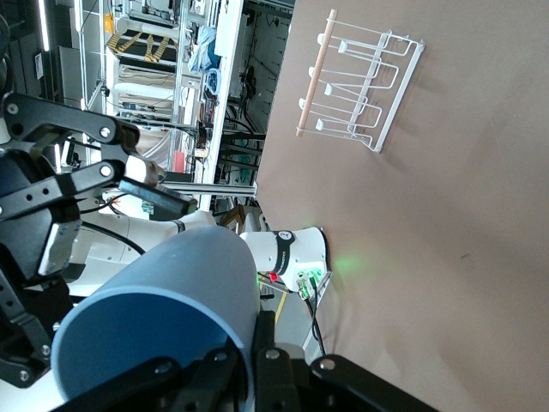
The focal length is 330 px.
Prompt: Distance of the spot at (425, 305) from the lens?
Response: I'd estimate 0.614 metres.

Prompt: Distance, the spot at (348, 303) to the spot at (531, 341)?
Response: approx 0.439 metres

Prompt: what is distance of the spot at (440, 106) to the camera
Response: Approximately 0.599 metres.

Prompt: In terms of distance from the camera, by what margin does the spot at (327, 141) exceed the spot at (73, 196)?
Response: Close to 0.756 metres.

Prompt: Give me the depth of the spot at (348, 303).
Response: Looks like 0.847 metres.

Prompt: depth from camera for the spot at (89, 173)
Response: The spot at (89, 173) sits about 0.229 metres away.

Prompt: What is the distance between the camera and the spot at (531, 341)?
Response: Its depth is about 0.444 metres.

Prompt: How far is the spot at (327, 141) located from the spot at (425, 305)?
Response: Around 0.546 metres.

